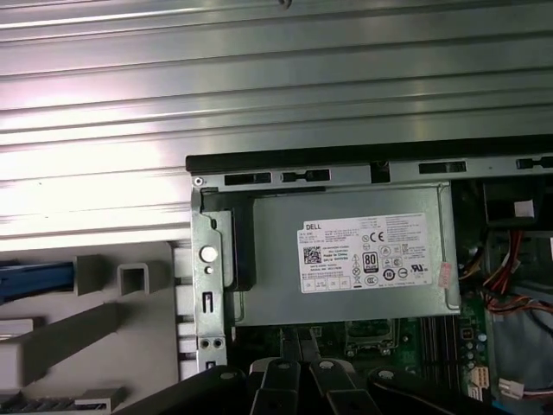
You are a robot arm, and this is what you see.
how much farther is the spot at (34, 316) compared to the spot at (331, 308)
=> 15.7 cm farther.
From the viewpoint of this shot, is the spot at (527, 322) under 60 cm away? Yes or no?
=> yes
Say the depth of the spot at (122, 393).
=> It's roughly 35.1 cm from the lens.
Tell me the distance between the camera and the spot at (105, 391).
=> About 34.7 cm.
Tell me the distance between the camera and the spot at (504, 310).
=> Looks like 32.6 cm.
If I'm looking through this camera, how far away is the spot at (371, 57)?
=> Maybe 37.2 cm.
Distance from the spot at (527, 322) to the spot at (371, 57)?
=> About 32.3 cm.
